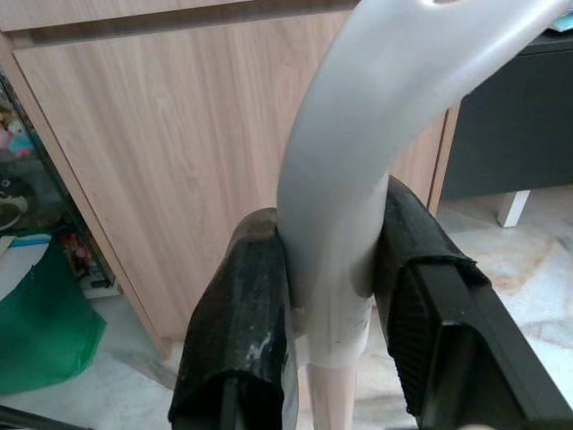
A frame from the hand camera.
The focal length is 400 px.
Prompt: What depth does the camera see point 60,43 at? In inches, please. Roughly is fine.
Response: Around 17in.

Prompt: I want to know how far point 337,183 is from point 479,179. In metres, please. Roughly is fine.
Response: Around 0.90m.

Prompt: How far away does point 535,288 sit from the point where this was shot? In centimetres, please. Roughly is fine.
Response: Around 95cm.

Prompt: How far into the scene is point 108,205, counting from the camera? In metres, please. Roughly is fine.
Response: Around 0.60m.

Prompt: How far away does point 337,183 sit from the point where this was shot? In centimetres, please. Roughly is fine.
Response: Around 6cm.

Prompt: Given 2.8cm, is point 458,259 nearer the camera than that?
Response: No.

